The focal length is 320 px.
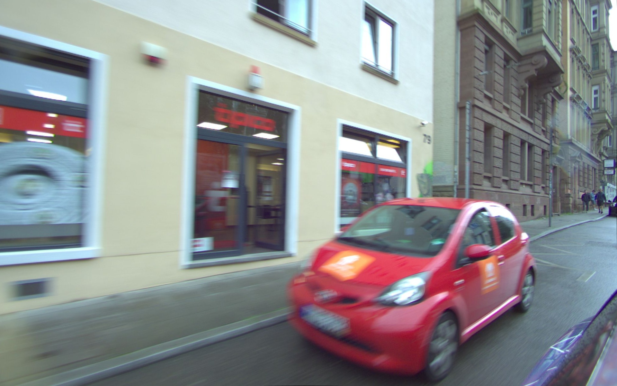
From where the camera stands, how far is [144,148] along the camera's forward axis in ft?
15.1

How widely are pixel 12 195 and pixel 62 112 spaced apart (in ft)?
3.61

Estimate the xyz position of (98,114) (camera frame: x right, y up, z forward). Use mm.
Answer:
(-2731, 949, 4241)

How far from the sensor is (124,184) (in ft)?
14.6

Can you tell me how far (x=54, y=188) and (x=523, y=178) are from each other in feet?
59.5

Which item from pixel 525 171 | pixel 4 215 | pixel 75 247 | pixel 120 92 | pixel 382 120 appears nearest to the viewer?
pixel 4 215

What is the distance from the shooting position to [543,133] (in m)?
17.8

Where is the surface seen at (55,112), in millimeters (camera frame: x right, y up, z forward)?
(-3116, 922, 3993)

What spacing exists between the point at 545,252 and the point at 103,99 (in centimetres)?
997

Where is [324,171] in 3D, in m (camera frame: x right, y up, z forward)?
(0.43, 0.37, 6.97)

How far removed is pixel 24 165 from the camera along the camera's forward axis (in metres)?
3.79

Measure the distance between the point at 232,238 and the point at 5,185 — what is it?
4791mm

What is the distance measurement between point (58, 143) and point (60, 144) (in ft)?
0.15

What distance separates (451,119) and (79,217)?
12.6m

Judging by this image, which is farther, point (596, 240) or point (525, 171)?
point (525, 171)

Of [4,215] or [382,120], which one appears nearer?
[4,215]

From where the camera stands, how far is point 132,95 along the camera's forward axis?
4.52 meters

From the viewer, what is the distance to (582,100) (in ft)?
79.7

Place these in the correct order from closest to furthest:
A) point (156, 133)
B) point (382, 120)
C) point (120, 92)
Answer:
1. point (120, 92)
2. point (156, 133)
3. point (382, 120)

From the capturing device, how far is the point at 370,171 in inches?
317

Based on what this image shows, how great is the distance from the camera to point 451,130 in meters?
12.7

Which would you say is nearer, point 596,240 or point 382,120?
point 382,120

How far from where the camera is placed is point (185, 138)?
5002 mm
